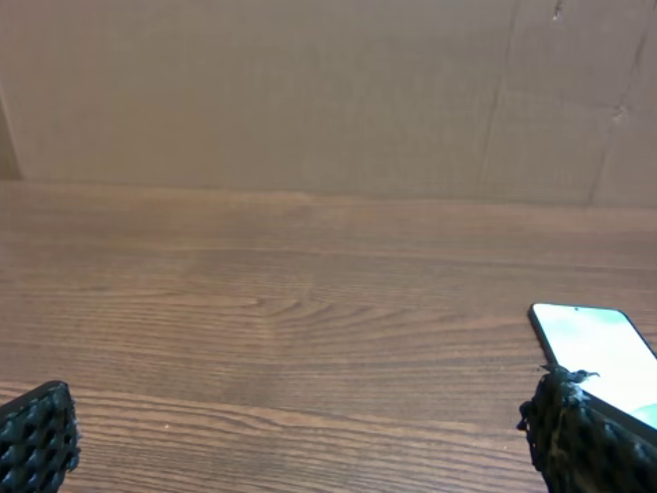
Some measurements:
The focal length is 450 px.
How far the fingers are from the phone? Measure in inches.
About 13.6 inches straight-line.
